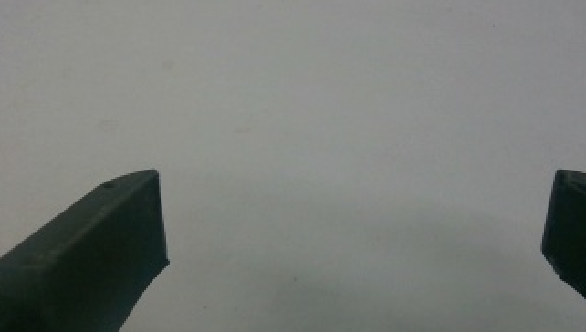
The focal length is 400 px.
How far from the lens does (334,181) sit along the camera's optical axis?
0.518 ft

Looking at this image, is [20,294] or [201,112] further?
[201,112]

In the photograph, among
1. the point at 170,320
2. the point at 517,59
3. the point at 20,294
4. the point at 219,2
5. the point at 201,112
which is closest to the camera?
the point at 20,294

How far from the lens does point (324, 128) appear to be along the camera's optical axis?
17.4 centimetres

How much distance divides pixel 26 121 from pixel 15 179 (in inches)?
1.24

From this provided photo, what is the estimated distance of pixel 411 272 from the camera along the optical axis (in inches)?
5.33

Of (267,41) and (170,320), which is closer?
(170,320)

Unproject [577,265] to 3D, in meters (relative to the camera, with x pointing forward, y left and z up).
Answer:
(0.080, -0.060, -0.021)

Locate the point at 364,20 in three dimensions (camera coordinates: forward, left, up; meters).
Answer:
(0.221, -0.041, 0.082)

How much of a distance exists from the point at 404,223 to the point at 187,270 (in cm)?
7.9

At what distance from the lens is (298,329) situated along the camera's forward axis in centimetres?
12.5

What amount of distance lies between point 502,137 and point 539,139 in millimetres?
17

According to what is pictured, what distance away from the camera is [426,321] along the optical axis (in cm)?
12.6

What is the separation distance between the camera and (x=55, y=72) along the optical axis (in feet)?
0.645

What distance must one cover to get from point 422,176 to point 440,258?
35 millimetres

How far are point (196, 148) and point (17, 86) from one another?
0.096 m

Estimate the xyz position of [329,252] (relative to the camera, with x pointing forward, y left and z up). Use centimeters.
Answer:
(14.0, -1.3, -3.1)

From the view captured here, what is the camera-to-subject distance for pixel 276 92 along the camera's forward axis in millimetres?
188

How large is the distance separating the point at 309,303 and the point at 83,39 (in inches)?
7.10

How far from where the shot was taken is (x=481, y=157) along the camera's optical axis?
164 mm

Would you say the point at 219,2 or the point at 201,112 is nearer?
the point at 201,112

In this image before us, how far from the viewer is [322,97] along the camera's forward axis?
0.185m

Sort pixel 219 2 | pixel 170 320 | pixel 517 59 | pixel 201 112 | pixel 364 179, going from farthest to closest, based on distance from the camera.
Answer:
pixel 219 2
pixel 517 59
pixel 201 112
pixel 364 179
pixel 170 320
